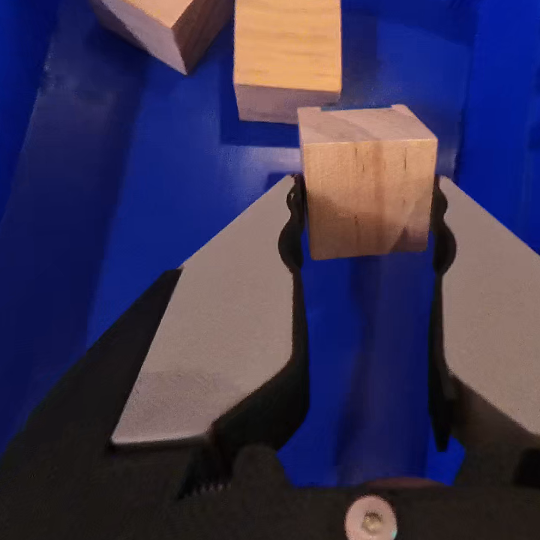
more remote of the wooden cube seen at (366, 185) and pixel (253, 102) = Pixel (253, 102)
shallower of pixel (159, 213) and pixel (244, 360) = Pixel (244, 360)
pixel (223, 294) depth estimate = 9.2 cm
greater camera distance (pixel (252, 181), pixel (455, 300)) = Pixel (252, 181)
pixel (477, 331) depth (from camera) = 7.4 cm
pixel (223, 294) → the wooden cube seen at (366, 185) length = 5.7 cm
